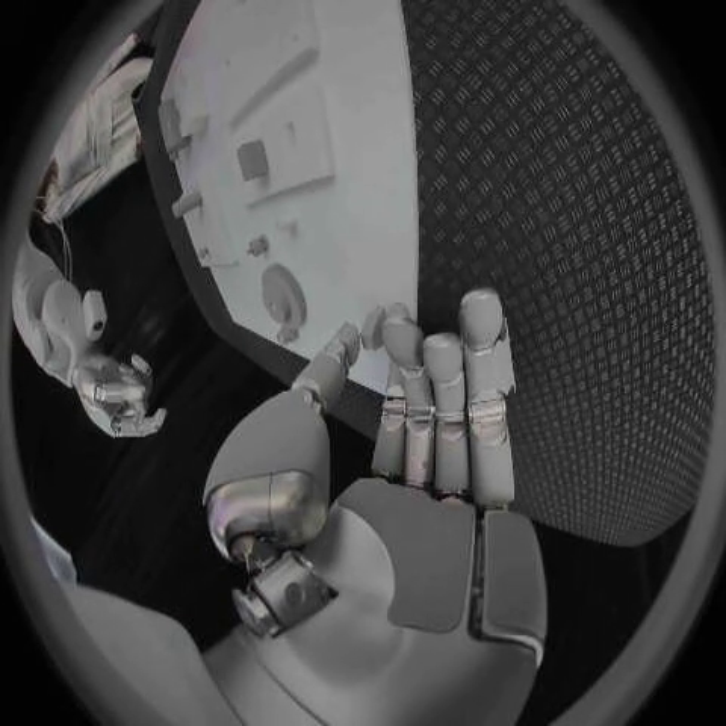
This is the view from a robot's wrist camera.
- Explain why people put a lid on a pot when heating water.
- A lid traps heat and steam so the water boils faster.
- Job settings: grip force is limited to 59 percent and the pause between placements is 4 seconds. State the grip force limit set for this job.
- 59 percent
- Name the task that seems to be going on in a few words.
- Placing parts on a board
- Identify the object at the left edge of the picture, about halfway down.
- It is another robotic arm with a hand at its end.
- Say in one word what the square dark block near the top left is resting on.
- Board
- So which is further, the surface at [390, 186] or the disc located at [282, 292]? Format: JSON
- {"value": "disc located at [282, 292]"}
